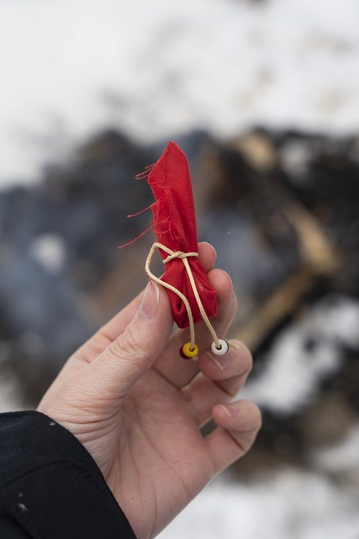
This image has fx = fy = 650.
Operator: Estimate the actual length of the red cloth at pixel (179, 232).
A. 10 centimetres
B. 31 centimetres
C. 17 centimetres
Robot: A
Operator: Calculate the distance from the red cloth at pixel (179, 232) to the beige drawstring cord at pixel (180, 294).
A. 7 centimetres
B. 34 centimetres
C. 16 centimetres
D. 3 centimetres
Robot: D
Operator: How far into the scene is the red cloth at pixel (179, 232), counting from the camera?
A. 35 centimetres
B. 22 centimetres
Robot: A
